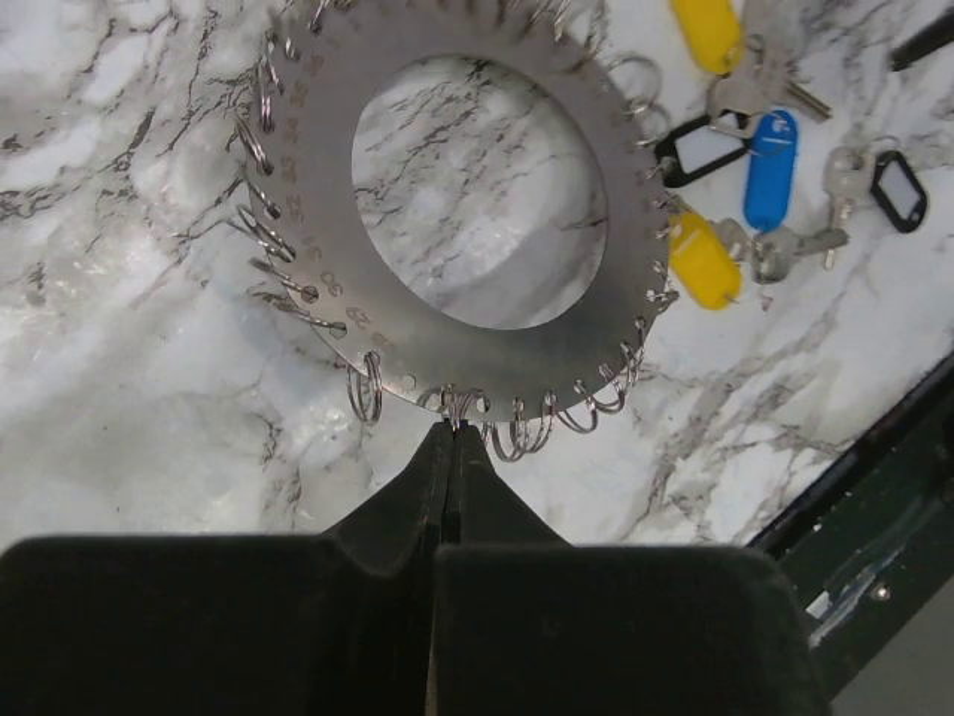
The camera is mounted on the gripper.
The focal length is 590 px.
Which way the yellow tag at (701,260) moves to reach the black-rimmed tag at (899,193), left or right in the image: right.
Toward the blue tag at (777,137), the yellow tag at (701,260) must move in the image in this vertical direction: up.
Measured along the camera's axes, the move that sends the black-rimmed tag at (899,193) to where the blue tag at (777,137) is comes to 3 inches left, 1 inch up and 1 inch back.
